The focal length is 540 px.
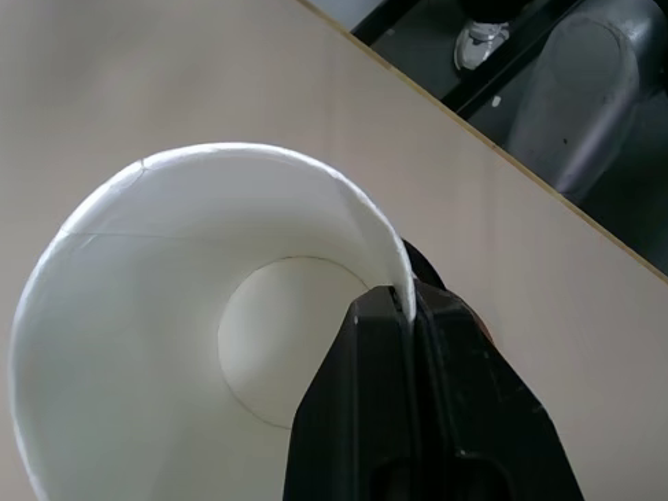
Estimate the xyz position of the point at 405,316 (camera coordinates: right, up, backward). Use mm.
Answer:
(11, -10, -79)

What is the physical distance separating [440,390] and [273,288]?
93 millimetres

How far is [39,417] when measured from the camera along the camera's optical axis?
3.47 inches

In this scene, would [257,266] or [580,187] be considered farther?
[580,187]

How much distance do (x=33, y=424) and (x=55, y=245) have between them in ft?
0.10

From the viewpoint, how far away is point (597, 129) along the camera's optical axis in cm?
38.8

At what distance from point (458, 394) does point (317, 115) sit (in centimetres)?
28.9

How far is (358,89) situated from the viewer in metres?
0.33

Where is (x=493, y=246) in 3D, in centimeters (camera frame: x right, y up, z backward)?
(8.3, 0.2, -28.0)

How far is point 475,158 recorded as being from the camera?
0.973 feet

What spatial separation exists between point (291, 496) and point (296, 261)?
0.10 metres

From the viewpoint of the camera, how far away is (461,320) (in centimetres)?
7.3

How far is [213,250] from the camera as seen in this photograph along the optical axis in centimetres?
13.1

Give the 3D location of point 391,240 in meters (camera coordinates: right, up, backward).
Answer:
(0.009, 0.002, -0.087)

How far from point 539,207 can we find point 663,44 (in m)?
0.18

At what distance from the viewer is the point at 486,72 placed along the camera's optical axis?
3.344 feet

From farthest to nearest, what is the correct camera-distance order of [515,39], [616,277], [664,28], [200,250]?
[515,39]
[664,28]
[616,277]
[200,250]

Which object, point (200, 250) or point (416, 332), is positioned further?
point (200, 250)

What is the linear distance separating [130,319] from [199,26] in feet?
1.06

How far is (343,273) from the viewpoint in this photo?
0.15 meters

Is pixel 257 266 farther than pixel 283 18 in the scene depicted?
No

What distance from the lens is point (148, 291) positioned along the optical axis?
0.387 feet

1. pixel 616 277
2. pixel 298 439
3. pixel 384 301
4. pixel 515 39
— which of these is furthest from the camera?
pixel 515 39
